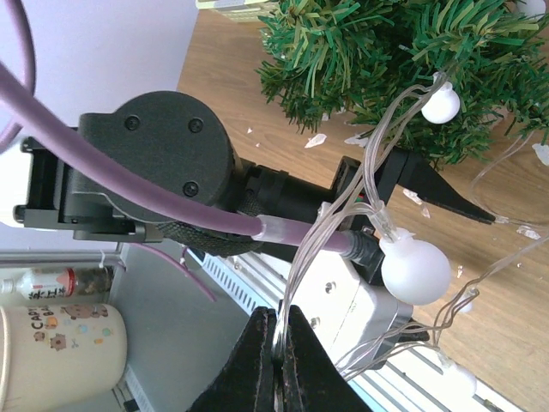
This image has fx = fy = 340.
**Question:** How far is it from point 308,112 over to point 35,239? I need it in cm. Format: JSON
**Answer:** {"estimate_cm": 77.9}

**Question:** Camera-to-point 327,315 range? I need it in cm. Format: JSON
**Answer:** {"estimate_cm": 14.9}

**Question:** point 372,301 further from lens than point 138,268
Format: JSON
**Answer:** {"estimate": false}

